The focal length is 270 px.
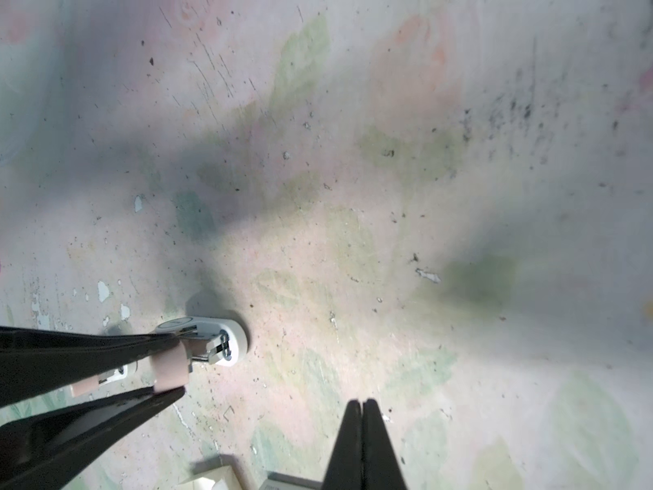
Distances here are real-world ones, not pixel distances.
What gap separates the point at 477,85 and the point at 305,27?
9.2 centimetres

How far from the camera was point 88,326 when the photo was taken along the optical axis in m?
0.300

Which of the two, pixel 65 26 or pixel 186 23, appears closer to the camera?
pixel 186 23

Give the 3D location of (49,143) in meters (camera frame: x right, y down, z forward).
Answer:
(-0.258, -0.089, 0.298)

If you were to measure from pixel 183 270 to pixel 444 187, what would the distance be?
19.1cm

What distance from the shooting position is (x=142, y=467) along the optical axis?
0.918 feet

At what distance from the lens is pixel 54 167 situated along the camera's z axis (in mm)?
299

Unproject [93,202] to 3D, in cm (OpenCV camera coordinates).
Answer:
(-20.2, -3.5, 27.1)

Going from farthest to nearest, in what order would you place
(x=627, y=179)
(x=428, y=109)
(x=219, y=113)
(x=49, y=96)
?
(x=49, y=96)
(x=219, y=113)
(x=428, y=109)
(x=627, y=179)

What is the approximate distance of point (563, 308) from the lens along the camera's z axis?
99mm

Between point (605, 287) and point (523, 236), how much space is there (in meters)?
0.033

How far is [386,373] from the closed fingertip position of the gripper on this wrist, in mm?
55

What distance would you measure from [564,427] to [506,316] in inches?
1.93

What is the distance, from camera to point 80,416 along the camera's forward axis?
14.1 cm

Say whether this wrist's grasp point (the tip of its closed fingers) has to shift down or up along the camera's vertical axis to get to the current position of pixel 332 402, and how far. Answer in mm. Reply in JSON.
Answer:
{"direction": "down", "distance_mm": 33}

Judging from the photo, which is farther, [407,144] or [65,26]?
[65,26]

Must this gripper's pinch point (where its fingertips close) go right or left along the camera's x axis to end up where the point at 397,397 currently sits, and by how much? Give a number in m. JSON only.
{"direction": "right", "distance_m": 0.027}

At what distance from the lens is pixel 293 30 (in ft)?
0.499

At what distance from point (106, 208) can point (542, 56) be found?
12.43 inches

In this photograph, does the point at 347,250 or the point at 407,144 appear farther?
the point at 347,250

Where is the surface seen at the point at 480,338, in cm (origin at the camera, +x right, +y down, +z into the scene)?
(7.0, 4.0, 11.6)

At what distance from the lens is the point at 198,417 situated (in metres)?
0.227

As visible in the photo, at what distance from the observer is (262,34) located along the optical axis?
163 mm

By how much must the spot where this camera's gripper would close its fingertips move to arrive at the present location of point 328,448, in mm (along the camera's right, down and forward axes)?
(-8, 62, 73)

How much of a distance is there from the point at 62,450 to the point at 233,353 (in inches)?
3.20

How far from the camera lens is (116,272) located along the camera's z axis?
0.265m

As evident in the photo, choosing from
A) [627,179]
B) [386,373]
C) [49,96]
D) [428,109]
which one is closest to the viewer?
[627,179]
